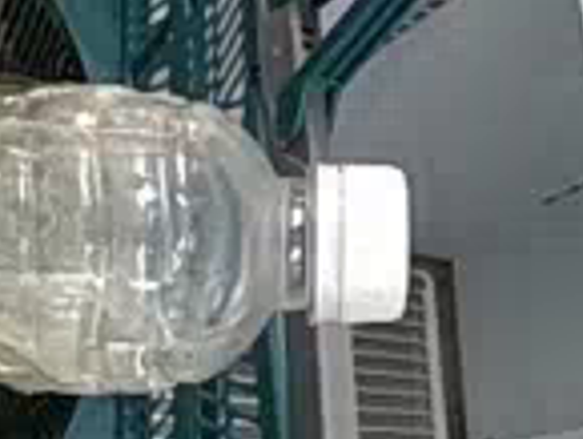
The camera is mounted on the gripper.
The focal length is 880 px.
What's the distance from my viewpoint to the bottle near column 166, row 231 in cm?

15.3 cm

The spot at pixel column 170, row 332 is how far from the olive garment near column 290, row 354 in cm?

olive garment not visible

